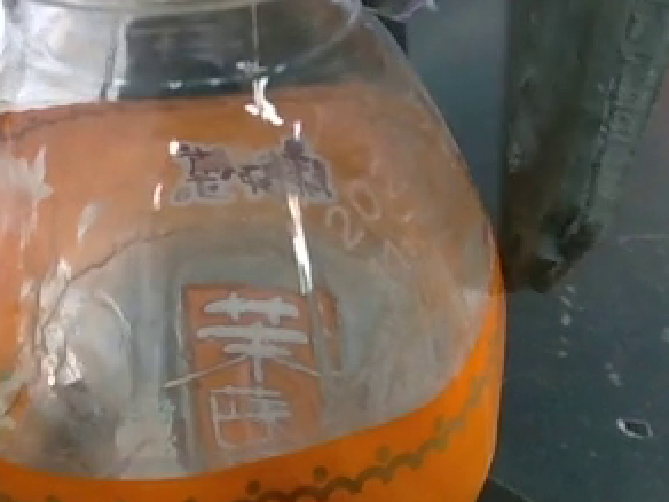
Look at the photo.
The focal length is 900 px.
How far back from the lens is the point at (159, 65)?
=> 0.067 metres.
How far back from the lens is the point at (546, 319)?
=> 0.486 metres.
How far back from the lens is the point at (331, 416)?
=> 0.065 metres.
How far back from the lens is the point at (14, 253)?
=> 0.067 metres.
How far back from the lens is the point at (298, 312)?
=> 0.065 metres.
